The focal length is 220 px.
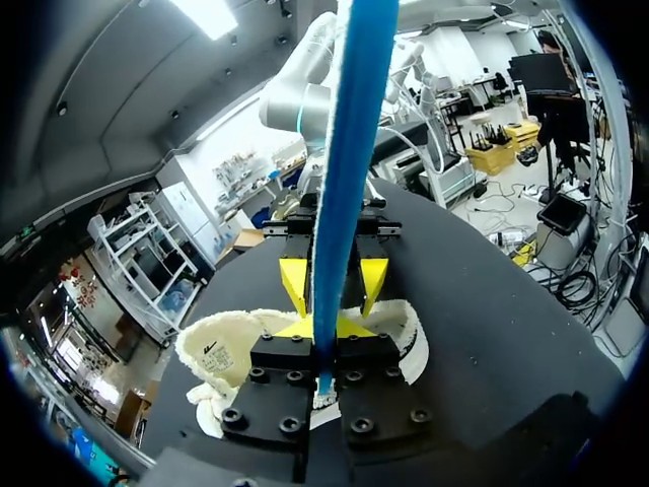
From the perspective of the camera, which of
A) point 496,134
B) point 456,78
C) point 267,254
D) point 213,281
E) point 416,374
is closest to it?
point 416,374

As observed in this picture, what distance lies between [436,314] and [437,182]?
144.4cm

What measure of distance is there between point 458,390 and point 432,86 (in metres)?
1.776

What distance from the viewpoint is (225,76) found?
3128 mm

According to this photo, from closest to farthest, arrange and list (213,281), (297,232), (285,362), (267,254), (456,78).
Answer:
(285,362) < (297,232) < (267,254) < (213,281) < (456,78)

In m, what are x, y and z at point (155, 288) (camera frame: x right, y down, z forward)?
(-2.338, 0.695, 2.187)

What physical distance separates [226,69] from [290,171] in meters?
2.653

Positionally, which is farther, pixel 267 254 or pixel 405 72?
pixel 405 72

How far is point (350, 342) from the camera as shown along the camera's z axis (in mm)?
82

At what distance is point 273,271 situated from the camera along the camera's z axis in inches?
18.29

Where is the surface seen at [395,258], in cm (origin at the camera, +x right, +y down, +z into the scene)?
(9.6, 2.8, 28.6)

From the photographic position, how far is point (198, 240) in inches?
138.96

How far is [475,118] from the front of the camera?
1929 millimetres

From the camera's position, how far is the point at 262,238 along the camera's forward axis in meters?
1.511

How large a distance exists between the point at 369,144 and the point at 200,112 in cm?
504.6

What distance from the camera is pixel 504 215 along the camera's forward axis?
1.115 metres

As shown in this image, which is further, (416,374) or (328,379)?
(416,374)

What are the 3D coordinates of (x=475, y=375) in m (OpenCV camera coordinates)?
(0.116, 0.108, 0.111)

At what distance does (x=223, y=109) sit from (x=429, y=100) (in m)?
3.990

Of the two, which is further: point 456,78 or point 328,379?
point 456,78

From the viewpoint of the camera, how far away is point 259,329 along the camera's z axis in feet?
0.526

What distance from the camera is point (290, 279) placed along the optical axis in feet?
0.470

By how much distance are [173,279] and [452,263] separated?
3504 millimetres
